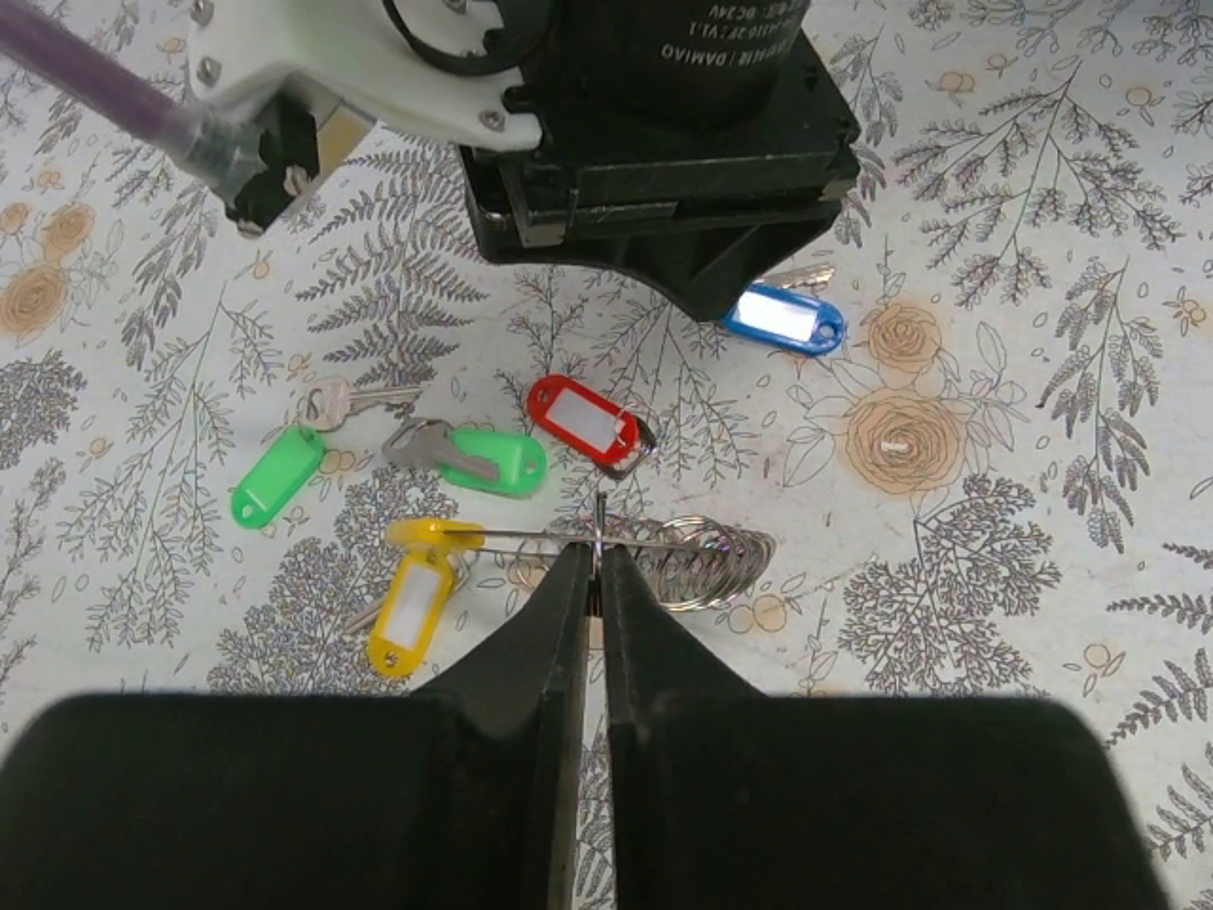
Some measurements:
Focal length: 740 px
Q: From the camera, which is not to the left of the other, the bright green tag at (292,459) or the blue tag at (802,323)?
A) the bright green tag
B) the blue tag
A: B)
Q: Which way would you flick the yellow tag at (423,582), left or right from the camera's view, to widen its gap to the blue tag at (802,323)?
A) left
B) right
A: A)
